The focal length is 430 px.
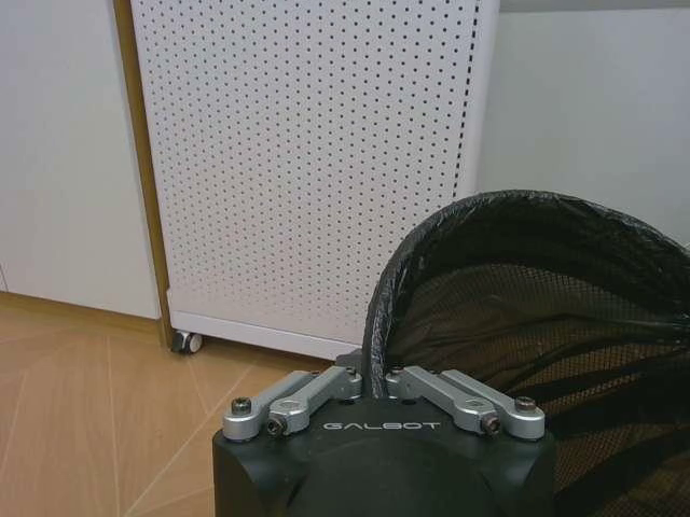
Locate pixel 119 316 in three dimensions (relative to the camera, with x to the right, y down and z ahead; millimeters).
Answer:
(-518, 117, 958)

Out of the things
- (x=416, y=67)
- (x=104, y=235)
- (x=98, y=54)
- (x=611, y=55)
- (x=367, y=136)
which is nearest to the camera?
(x=416, y=67)

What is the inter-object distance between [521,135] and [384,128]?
1.791ft

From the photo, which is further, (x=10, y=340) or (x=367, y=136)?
(x=10, y=340)

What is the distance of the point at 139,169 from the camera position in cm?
74.4

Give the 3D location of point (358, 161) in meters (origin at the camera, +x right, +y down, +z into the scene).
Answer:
(0.017, -0.155, 0.635)

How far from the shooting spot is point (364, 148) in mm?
626

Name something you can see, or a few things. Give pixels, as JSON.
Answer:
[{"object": "trash bin", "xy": [518, 303]}]

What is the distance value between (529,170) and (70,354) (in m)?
1.10

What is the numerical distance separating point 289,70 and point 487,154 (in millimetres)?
590

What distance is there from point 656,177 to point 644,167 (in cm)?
3.5

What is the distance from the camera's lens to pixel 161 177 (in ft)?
2.44

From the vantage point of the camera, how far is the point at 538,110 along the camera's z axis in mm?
975

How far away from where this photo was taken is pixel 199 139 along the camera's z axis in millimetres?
696

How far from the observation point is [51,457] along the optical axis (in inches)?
24.57

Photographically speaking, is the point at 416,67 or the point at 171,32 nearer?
the point at 416,67

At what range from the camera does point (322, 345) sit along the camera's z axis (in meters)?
0.77

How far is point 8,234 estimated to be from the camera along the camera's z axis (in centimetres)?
88.3
